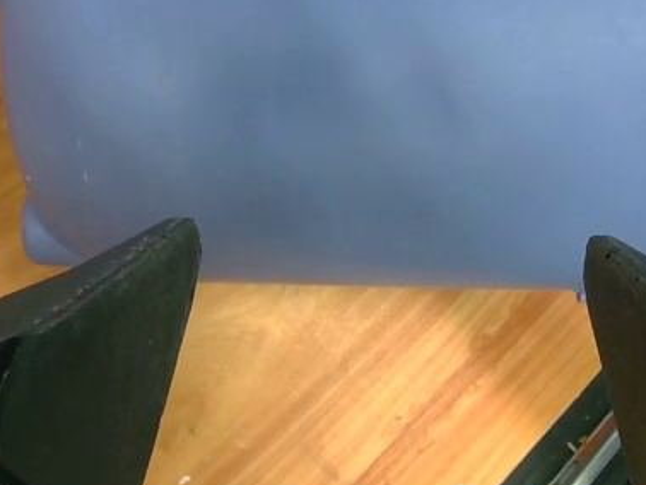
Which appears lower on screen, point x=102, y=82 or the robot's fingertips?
The robot's fingertips.
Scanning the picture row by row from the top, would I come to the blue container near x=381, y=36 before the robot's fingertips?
Yes.
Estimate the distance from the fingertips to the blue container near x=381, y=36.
9.0 centimetres.
